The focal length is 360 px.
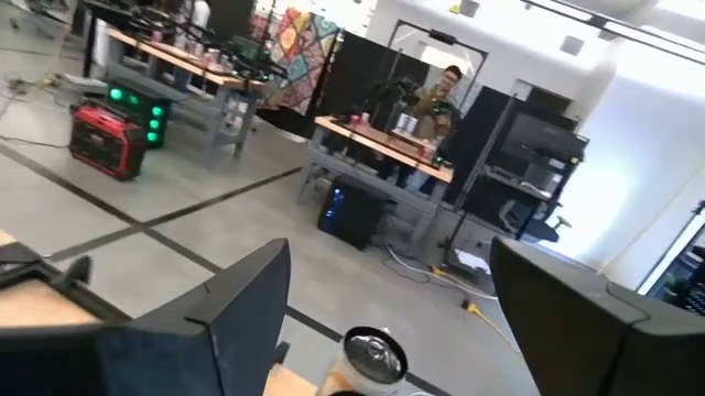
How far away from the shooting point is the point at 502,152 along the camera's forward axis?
3148 mm

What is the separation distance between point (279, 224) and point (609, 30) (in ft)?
12.685

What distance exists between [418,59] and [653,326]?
13.210 ft

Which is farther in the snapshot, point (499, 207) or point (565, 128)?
point (499, 207)

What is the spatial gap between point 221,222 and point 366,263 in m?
1.119

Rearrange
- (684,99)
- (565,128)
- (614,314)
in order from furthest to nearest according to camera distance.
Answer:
(684,99)
(565,128)
(614,314)

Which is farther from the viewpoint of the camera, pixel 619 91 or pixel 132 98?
pixel 619 91

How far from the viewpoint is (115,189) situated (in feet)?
7.756

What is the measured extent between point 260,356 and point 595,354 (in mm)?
69

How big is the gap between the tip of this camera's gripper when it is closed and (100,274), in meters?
2.022

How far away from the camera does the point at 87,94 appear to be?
336.6 cm

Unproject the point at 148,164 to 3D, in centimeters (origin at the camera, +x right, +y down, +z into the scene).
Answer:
(-164.5, -27.2, 285.9)

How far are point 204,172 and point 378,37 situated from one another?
270.0 centimetres

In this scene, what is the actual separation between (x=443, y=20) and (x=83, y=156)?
154.30 inches

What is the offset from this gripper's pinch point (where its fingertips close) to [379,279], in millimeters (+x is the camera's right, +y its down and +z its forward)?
(186, 588, 2550)

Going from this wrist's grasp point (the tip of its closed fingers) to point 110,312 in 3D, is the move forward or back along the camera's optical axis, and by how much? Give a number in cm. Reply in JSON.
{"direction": "forward", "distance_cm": 45.0}

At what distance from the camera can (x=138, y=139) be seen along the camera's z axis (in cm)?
250.8

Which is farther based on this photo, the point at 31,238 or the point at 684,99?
the point at 684,99

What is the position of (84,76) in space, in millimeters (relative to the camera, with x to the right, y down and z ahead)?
(-2790, -1267, 3682)

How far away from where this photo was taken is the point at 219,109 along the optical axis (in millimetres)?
3335

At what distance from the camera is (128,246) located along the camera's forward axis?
6.337 feet

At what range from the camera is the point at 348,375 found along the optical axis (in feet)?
0.837

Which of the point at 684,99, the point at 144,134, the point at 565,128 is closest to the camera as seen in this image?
the point at 144,134

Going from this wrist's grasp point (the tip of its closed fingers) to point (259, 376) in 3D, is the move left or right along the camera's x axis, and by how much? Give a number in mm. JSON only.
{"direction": "left", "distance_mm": 33}

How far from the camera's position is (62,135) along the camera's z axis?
273.8 centimetres

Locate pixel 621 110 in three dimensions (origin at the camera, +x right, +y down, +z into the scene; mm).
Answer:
(2867, -937, 3782)

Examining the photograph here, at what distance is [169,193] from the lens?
260.4 cm
